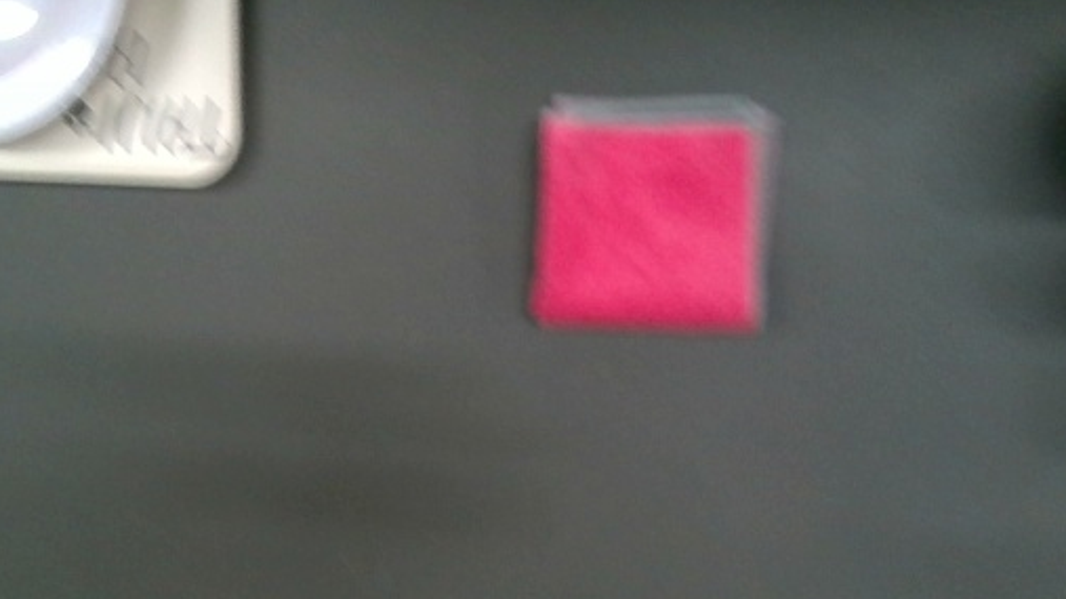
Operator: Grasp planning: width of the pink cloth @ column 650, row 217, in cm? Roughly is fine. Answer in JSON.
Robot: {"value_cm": 13}
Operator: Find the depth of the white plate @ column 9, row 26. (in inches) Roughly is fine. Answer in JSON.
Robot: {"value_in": 19}
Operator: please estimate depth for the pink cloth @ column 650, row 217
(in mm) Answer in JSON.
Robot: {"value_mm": 443}
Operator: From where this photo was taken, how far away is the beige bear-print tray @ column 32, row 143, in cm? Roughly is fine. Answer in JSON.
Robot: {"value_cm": 50}
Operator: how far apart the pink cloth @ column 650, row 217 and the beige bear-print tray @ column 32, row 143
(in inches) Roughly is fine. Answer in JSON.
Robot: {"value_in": 15}
